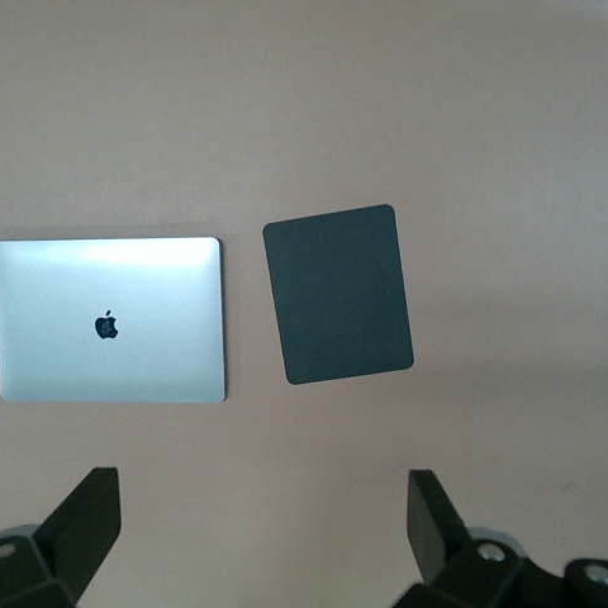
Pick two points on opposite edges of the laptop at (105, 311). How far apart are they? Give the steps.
Actual size ≈ 21.2 cm
Edges: (104, 239), (107, 401)
Size in the image = √((107 - 104)² + (401 - 239)²) = 162 px
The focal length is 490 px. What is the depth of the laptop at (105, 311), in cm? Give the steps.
Depth = focal length · actual size / size in the image = 490 · 21.2 / 162 = 64.1 cm
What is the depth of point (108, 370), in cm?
64.0
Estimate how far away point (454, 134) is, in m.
0.591
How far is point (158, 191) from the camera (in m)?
0.616
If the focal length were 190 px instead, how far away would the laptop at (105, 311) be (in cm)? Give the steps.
Depth = focal length · actual size / size in the image = 190 · 21.2 / 162 = 24.9 cm
